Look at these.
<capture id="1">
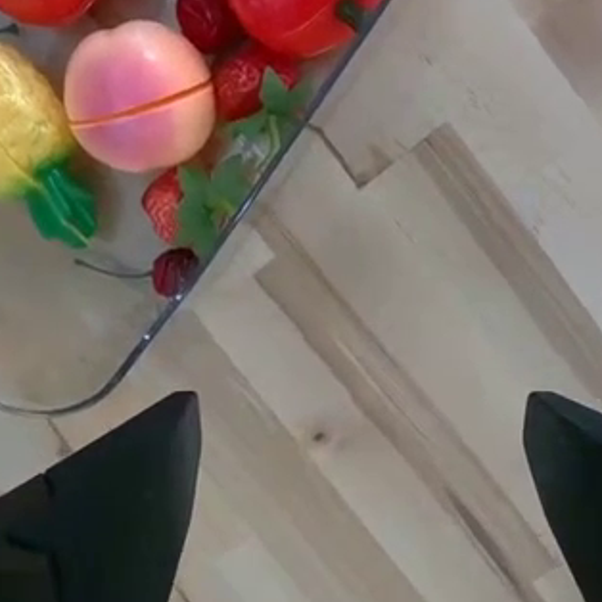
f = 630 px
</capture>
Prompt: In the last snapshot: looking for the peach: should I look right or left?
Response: left

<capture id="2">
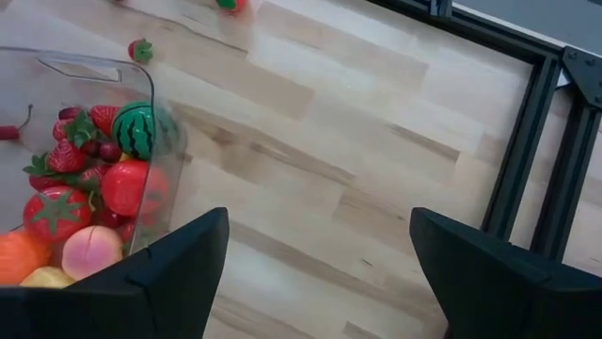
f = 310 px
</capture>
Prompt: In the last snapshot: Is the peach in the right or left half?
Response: left

